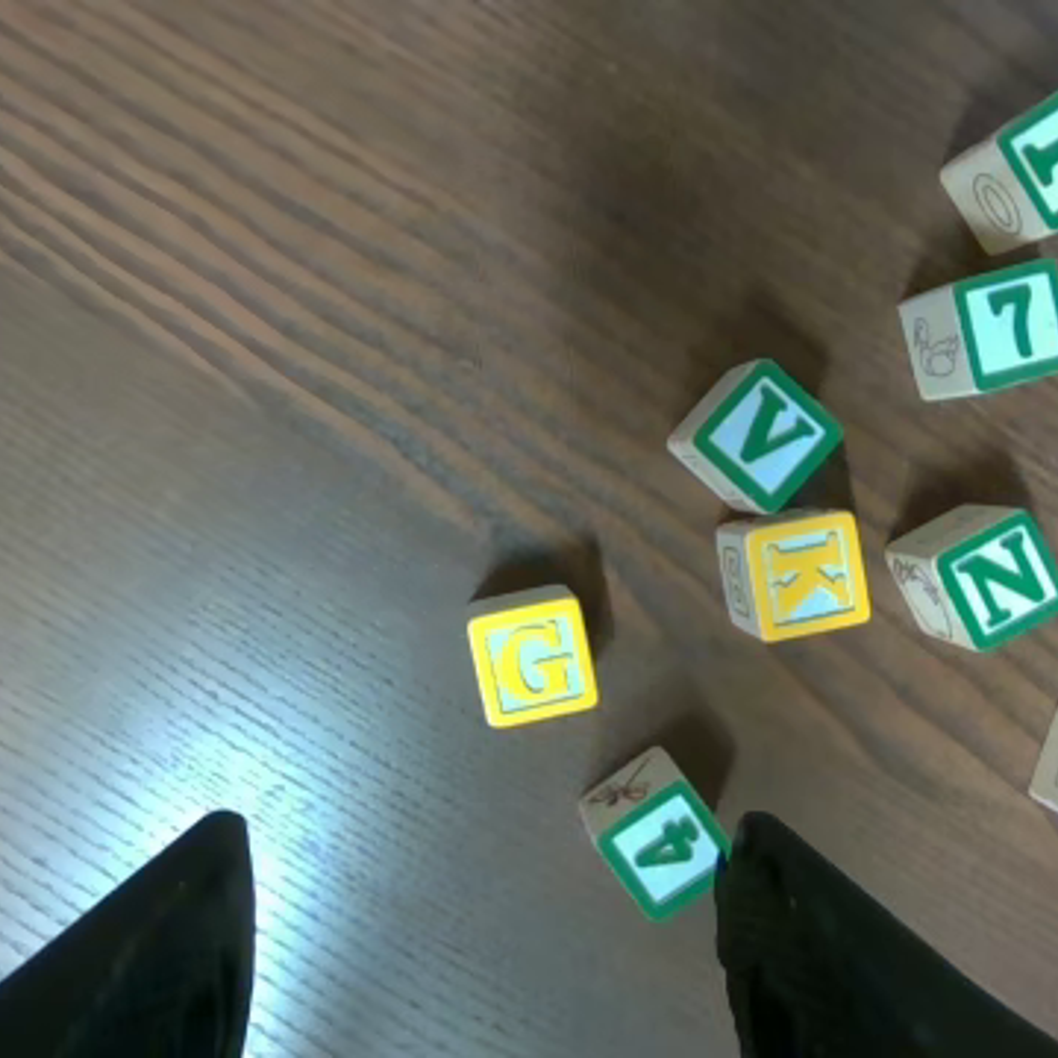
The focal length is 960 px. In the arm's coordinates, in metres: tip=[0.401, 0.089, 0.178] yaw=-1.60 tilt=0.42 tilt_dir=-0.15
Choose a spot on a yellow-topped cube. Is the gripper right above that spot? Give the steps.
Yellow-topped cube: pixel (527, 642)
Where the gripper would land: (444, 623)
Offset right in the picture: about 0.021 m
Offset up in the picture: about 0.000 m
Picture right, in the arm's axes = (cos(yaw), sin(yaw)) = (cos(-1.60), sin(-1.60)) = (-0.029, -1.000)
Picture up, in the arm's axes = (-sin(yaw), cos(yaw)) = (1.000, -0.029)
Move = offset right * picture right + offset up * picture up = 0.021 * (-0.029, -1.000) + 0.000 * (1.000, -0.029) = (-0.001, -0.021) m
Goal = tip + move = (0.401, 0.089) + (-0.001, -0.021) = (0.400, 0.068) m
Length of the move = sqrt((-0.001)^2 + (-0.021)^2) = 0.021 m
Lined up (within 0.02 m)? 0.021 >= 0.02, so no
